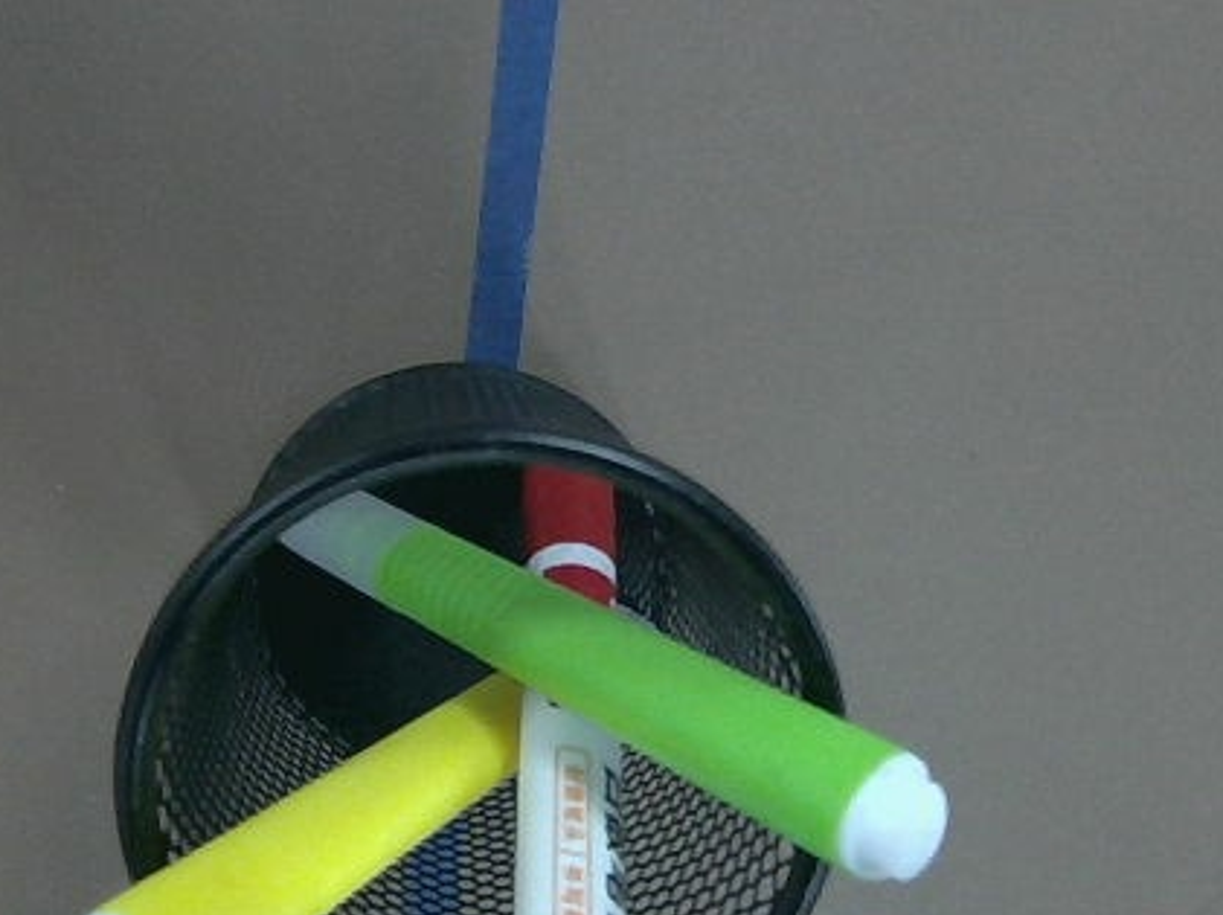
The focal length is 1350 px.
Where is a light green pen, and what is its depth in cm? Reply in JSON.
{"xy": [858, 800], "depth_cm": 13.4}
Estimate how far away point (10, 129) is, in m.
0.234
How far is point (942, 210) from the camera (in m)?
0.253
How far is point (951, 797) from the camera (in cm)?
28.0
